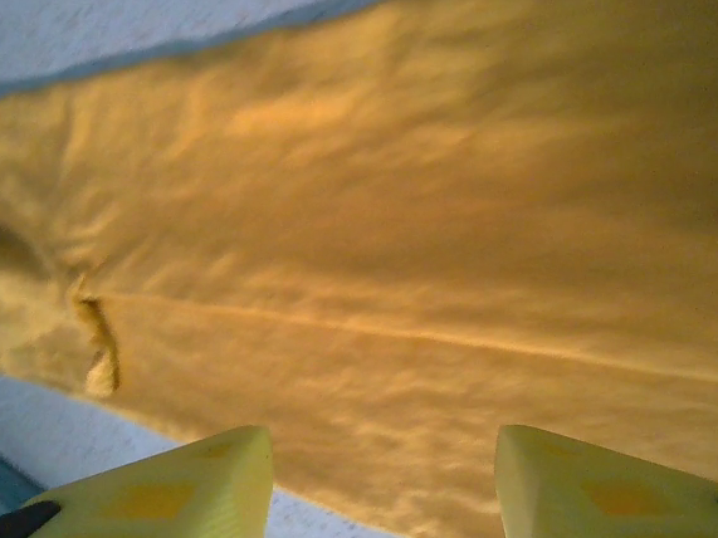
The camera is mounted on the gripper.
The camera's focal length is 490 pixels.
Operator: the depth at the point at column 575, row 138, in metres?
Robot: About 0.130 metres from the camera.
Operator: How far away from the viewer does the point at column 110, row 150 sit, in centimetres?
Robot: Looks like 24.6 centimetres.
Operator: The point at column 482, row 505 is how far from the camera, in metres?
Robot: 0.185 metres or so.
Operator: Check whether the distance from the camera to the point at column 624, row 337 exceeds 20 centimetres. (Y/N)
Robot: N
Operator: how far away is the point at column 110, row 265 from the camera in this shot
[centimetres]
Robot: Close to 26.9 centimetres.
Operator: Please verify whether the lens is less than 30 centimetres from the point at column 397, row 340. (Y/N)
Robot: Y
